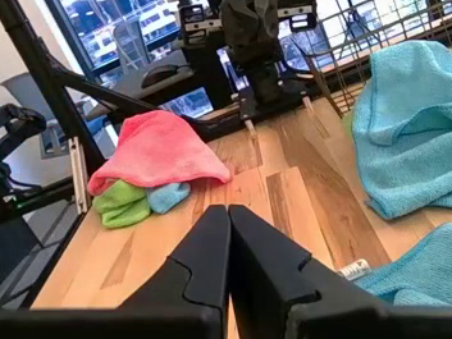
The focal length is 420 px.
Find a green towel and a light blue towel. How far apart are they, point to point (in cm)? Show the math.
Green towel: pixel (123, 206), depth ≈ 62.2 cm
Light blue towel: pixel (168, 195), depth ≈ 58.0 cm
Gap in the image plane ≈ 7.3 cm
Depth gap = 62.2 − 58.0 = 4.2 cm
Total distance = √(gap in the image plane² + depth gap²) = √(7.3² + 4.2²) = 8.4 cm
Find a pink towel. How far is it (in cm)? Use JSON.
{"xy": [163, 156], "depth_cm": 63.0}
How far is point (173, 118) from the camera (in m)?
0.694
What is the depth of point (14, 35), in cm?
72.0
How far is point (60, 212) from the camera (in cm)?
345.5
